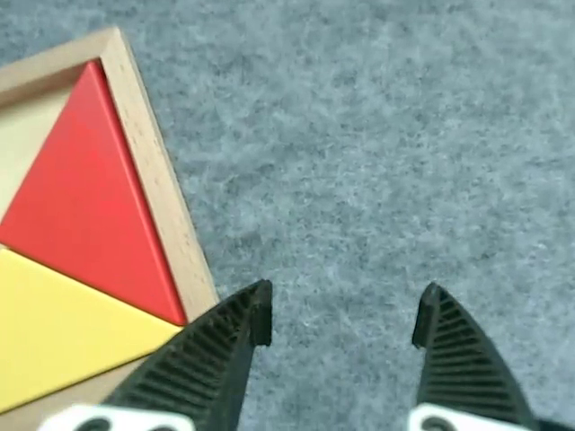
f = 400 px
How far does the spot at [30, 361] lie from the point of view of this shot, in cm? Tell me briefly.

The spot at [30, 361] sits 12.6 centimetres from the camera.

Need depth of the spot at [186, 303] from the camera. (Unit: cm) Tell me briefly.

From the lens, the spot at [186, 303] is about 13.0 centimetres away.

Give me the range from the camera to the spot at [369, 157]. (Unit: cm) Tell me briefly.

The spot at [369, 157] is at a depth of 14.6 centimetres.

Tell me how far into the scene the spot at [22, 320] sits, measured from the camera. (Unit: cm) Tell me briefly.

From where the picture was taken, the spot at [22, 320] is about 12.8 centimetres away.

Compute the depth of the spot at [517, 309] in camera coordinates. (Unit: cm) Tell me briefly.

The depth of the spot at [517, 309] is 13.7 centimetres.

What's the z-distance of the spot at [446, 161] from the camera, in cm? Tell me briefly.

Looking through the camera, the spot at [446, 161] is about 14.6 centimetres away.

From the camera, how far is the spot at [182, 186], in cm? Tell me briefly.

From where the picture was taken, the spot at [182, 186] is about 14.4 centimetres away.

